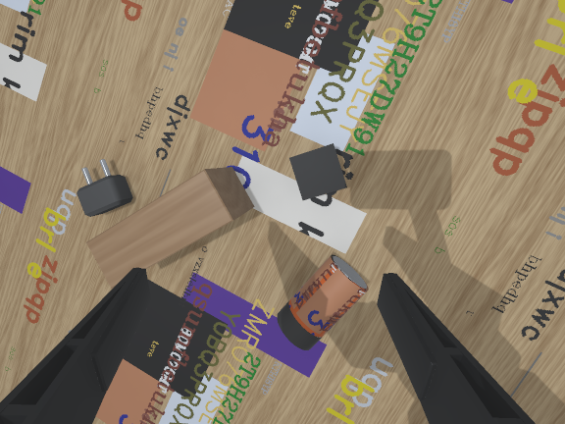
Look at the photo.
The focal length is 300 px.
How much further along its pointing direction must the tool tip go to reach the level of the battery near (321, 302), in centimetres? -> 7.5 centimetres
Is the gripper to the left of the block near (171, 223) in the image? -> no
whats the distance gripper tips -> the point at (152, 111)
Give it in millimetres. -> 197 millimetres
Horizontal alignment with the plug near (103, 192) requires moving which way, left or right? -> left
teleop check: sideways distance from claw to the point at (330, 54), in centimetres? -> 4.5 centimetres right
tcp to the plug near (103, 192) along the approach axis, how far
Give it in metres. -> 0.137 metres
